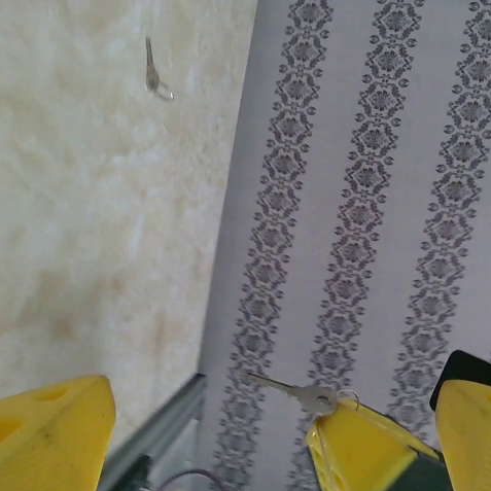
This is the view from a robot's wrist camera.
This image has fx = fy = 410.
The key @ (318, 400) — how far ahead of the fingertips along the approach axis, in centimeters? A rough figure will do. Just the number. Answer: 7
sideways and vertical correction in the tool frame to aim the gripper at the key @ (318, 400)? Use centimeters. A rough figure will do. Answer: right 2 / down 7
